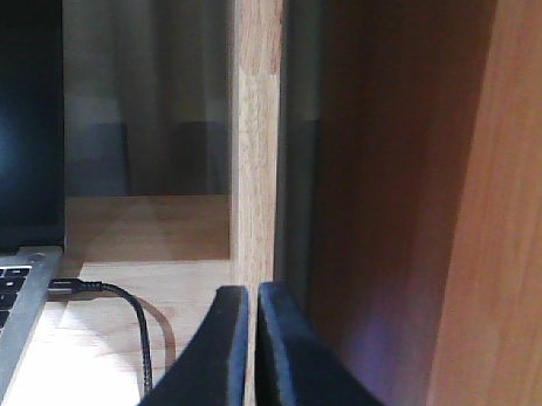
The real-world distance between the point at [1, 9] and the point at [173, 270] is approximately 10.0 in.
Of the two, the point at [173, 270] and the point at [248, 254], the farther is the point at [173, 270].
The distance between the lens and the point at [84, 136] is 24.2 in.
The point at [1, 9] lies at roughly 18.1 in from the camera.
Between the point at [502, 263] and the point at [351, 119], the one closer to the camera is the point at [502, 263].
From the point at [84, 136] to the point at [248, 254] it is 15.8 in.
